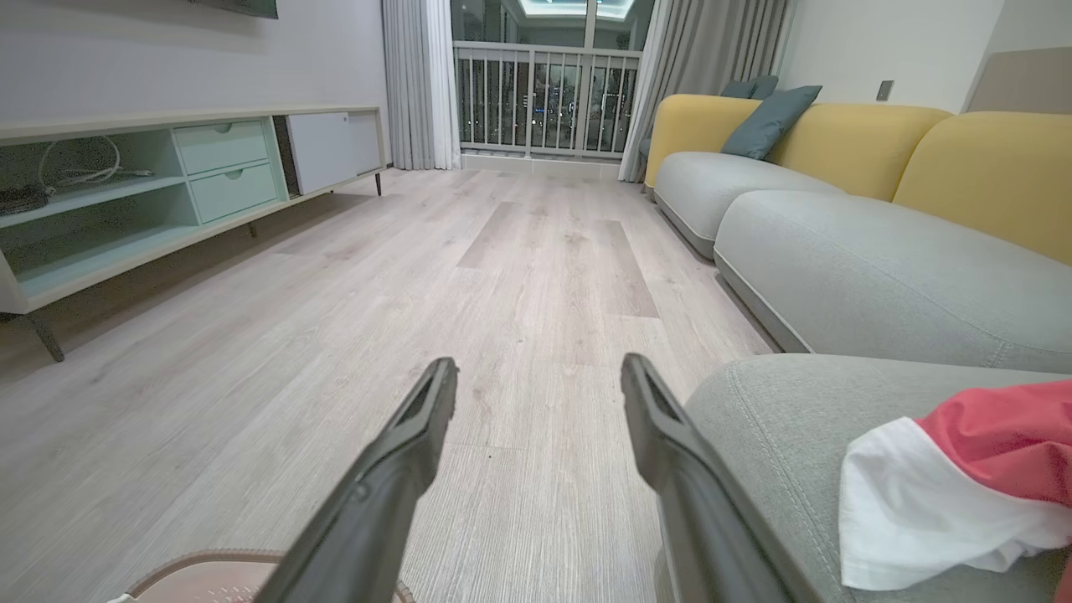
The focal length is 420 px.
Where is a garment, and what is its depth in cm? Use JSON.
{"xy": [963, 481], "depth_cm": 22.8}
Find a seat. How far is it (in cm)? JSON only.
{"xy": [778, 419], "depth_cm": 37.6}
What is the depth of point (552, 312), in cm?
133.6
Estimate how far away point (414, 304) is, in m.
1.35
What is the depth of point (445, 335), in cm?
117.4
